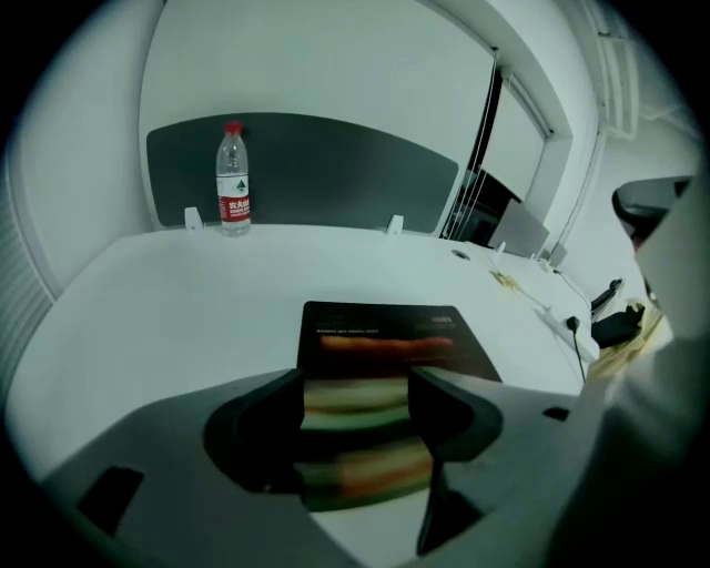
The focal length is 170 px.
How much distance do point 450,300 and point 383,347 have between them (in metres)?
0.178

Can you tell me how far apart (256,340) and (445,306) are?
27.1cm

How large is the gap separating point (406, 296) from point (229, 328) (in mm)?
247

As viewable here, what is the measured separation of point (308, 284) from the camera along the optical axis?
24.0 centimetres

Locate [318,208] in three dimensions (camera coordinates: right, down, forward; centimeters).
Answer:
(-9.2, -19.0, 38.6)

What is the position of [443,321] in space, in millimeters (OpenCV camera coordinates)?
(128, 54, 226)

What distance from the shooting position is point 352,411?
12.1 centimetres

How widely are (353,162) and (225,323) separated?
39.1 cm

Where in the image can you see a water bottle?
(232, 180)

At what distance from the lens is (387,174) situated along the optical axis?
14.32 inches

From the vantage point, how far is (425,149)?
33.5 centimetres

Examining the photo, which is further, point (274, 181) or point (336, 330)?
point (274, 181)

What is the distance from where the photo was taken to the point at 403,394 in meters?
0.138

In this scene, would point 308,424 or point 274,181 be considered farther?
point 274,181

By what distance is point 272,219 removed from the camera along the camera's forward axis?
14.62 inches

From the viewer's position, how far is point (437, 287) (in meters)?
0.300

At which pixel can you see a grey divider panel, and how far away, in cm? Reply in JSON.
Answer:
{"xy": [332, 168], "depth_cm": 32.8}

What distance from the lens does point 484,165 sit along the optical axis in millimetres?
636

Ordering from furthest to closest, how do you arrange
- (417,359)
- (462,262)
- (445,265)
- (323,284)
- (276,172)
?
(462,262) > (445,265) > (276,172) > (323,284) > (417,359)
